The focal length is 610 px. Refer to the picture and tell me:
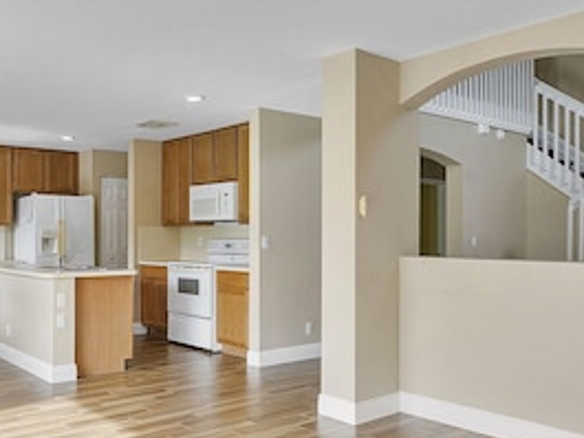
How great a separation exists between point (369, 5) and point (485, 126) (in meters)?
3.97

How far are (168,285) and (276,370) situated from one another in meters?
1.76

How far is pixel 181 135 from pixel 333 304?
3482mm

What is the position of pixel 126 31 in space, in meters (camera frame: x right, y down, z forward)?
(-0.95, -1.07, 3.36)

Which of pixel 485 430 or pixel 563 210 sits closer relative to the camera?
pixel 485 430

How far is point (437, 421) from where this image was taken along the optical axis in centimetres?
411

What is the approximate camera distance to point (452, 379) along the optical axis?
409cm

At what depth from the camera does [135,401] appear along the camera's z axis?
4145mm

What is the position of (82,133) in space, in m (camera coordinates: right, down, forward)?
(-2.35, -0.96, 6.45)

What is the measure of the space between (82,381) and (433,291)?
8.86 ft

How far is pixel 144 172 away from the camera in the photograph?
7030 mm

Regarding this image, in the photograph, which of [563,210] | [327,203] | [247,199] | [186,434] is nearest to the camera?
[186,434]

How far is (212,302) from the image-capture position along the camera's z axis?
6039 millimetres

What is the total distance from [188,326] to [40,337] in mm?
1859

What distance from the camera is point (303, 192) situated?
19.5 feet

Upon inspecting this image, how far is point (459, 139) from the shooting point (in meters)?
6.71

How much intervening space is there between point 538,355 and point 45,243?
525 centimetres

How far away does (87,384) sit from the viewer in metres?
4.54

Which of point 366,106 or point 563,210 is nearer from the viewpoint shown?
point 366,106

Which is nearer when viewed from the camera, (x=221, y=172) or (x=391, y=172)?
(x=391, y=172)

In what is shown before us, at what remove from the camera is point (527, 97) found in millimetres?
7427

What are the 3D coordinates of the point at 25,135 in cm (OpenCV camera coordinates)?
(-306, -96, 651)

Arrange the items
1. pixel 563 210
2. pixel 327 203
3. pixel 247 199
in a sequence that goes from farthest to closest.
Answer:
pixel 563 210 > pixel 247 199 > pixel 327 203
